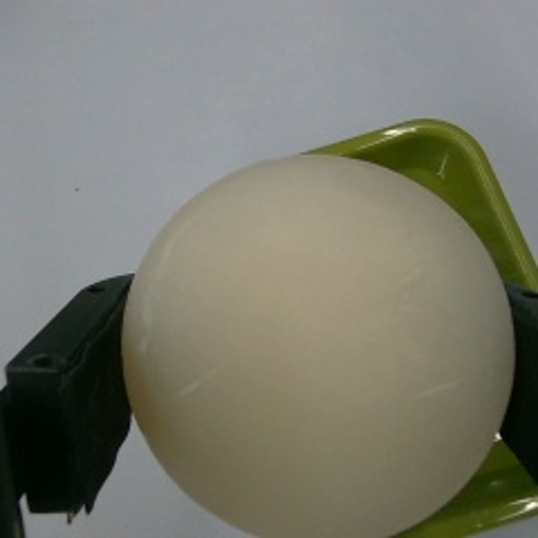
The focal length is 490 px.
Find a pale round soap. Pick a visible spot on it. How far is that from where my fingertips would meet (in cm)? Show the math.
Where the fingertips would meet: at (295, 306), depth ≈ 11.2 cm
Pale round soap: at (319, 350), depth ≈ 7.4 cm
Forward = object depth − fingertip depth = 7.4 − 11.2 = -3.8 cm
Right of the fingertips ≈ 0.1 cm
Down from the fingertips ≈ 0.4 cm
Distance = √(forward² + right² + down²) = √((-3.8)² + 0.1² + 0.4²) = 3.8 cm
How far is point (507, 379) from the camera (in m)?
0.081
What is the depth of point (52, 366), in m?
0.066
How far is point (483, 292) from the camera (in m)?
0.079
